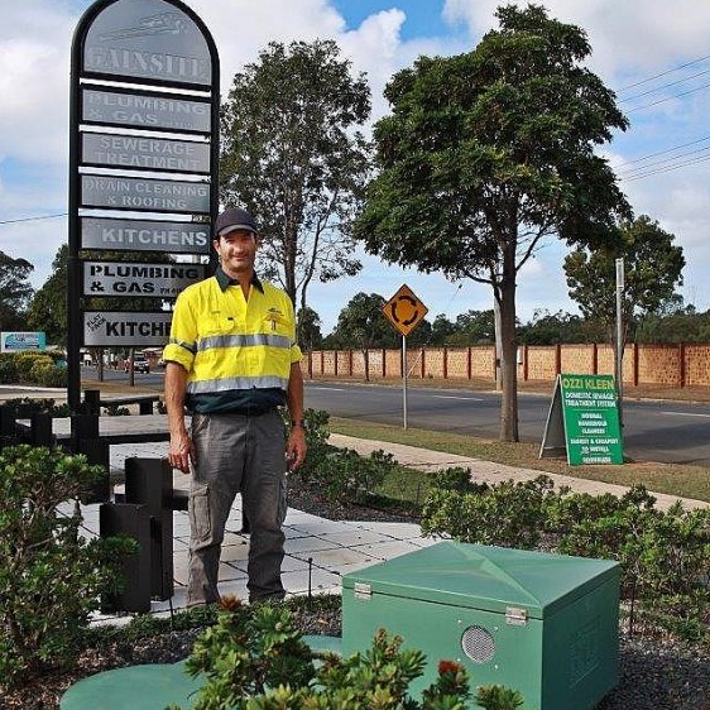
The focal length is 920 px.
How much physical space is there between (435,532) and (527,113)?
350 inches

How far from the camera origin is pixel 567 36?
44.3 feet

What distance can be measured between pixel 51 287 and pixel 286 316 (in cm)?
4605

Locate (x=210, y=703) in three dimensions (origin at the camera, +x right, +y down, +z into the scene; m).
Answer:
(-0.30, 0.72, 1.91)

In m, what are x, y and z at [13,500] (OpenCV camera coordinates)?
(-1.28, 0.54, 3.43)

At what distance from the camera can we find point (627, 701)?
132 inches

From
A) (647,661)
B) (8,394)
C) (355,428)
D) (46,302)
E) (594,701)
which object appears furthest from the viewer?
(46,302)

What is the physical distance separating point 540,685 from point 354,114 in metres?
21.1

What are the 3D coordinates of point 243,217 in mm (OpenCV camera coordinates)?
(-523, -642, 4303)

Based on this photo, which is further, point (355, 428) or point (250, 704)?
point (355, 428)

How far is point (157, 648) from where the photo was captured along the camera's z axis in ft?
12.7

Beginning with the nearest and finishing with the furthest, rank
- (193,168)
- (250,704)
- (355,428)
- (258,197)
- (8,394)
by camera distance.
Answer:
(250,704), (193,168), (355,428), (258,197), (8,394)

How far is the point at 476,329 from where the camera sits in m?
70.3

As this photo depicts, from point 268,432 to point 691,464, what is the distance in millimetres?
9769

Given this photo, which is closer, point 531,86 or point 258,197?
point 531,86

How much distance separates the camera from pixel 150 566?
14.1ft

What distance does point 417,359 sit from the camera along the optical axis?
52157 mm

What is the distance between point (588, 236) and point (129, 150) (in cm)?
884

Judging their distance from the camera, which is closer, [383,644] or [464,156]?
[383,644]

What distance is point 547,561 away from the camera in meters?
3.16

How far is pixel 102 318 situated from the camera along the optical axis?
6.68 metres

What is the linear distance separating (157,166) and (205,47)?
0.96 m

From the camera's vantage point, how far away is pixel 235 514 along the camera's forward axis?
279 inches
